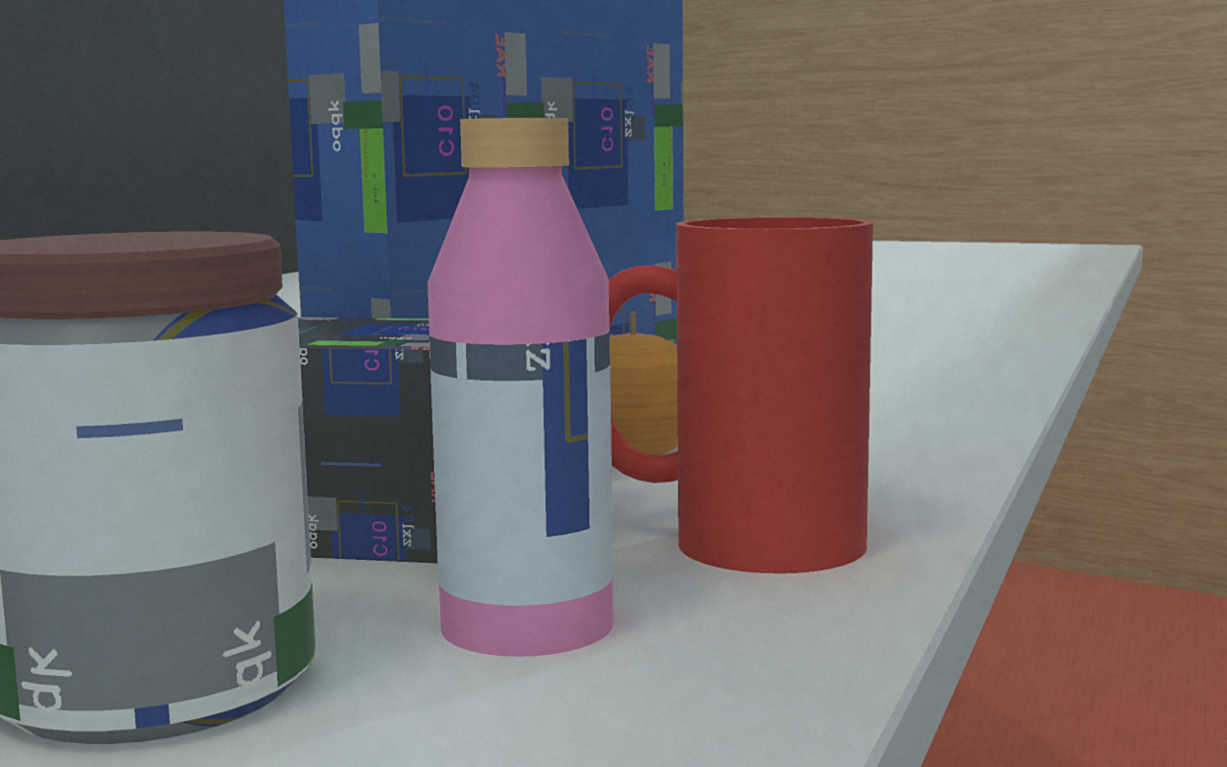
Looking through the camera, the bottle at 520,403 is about 37.5 cm away.
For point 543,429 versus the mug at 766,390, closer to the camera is point 543,429.
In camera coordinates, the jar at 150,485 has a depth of 32.1 cm.
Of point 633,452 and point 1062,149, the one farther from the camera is point 1062,149.
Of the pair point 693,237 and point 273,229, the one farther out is point 273,229.
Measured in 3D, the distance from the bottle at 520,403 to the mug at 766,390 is 10.4 cm.
